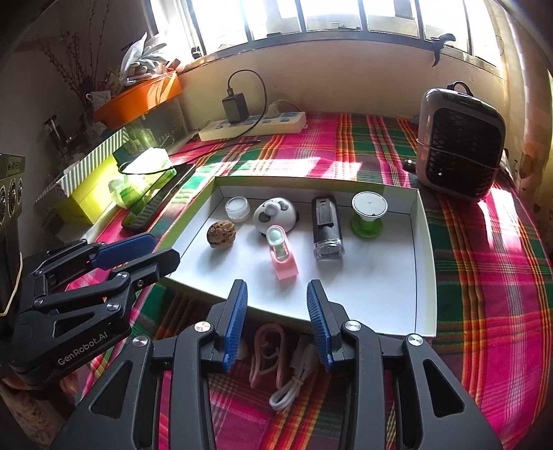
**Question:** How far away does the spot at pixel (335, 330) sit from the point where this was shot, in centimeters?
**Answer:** 7.4cm.

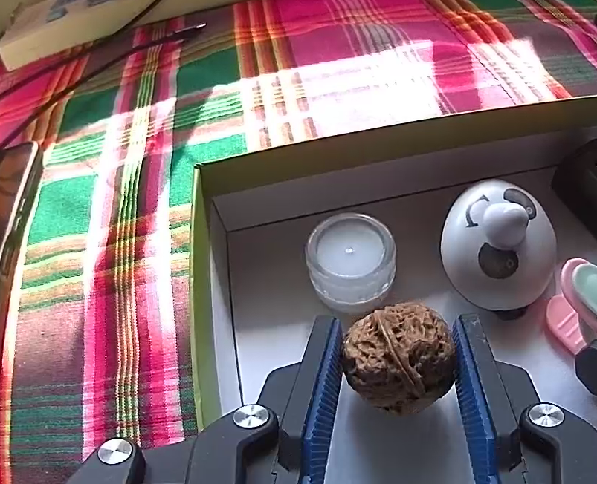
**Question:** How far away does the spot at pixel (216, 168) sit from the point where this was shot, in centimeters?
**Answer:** 14.5cm.

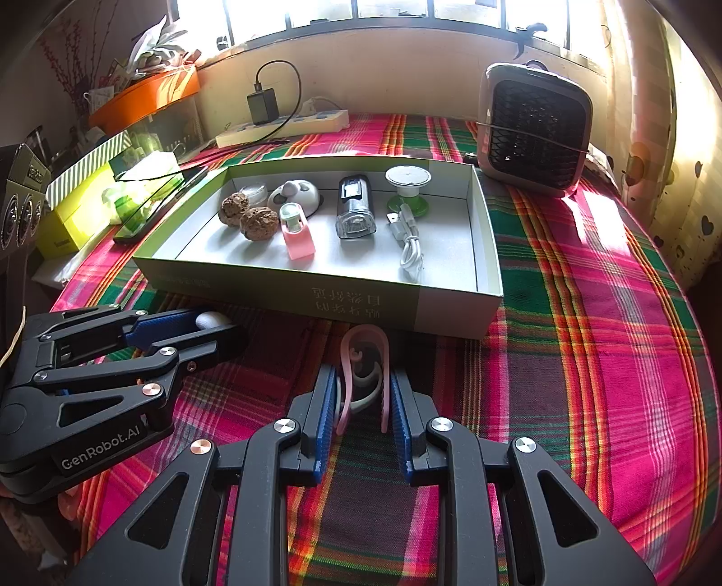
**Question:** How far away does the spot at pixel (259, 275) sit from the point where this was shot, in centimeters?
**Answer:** 13.4cm.

